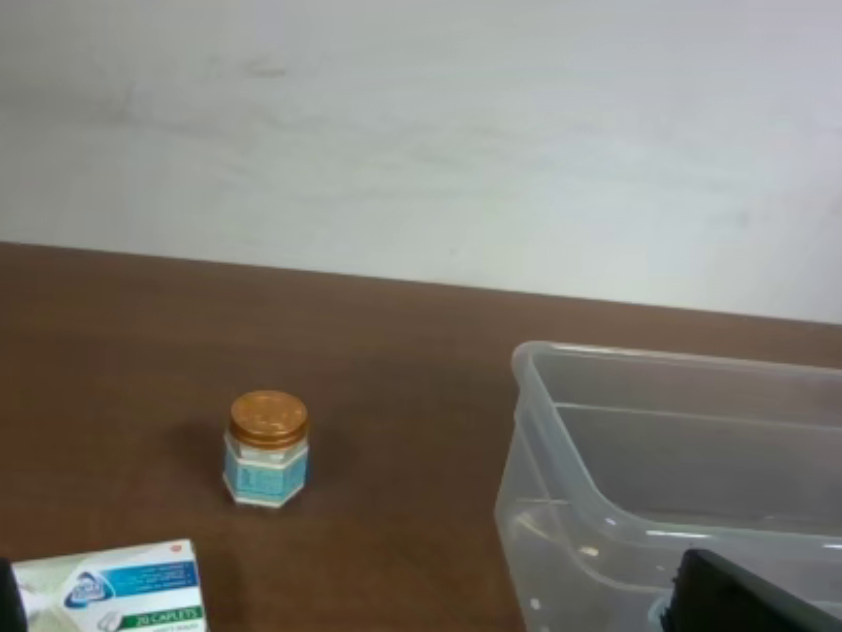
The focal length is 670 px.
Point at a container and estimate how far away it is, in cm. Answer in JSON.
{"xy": [797, 467], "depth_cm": 37.0}
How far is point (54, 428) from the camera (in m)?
0.391
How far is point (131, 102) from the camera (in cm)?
55.6
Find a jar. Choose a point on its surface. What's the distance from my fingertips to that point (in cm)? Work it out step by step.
Where the fingertips would meet: pixel (346, 590), depth ≈ 9.5 cm
Jar: pixel (271, 416), depth ≈ 33.8 cm
Ahead = object depth - fingertip depth = 33.8 - 9.5 = 24.3 cm
Right of the fingertips ≈ -4.0 cm
Down from the fingertips ≈ -0.2 cm
Distance = √(ahead² + right² + down²) = √(24.3² + (-4.0)² + (-0.2)²) = 24.6 cm
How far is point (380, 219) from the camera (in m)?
0.616
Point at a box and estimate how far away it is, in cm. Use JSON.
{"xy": [114, 599], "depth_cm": 26.1}
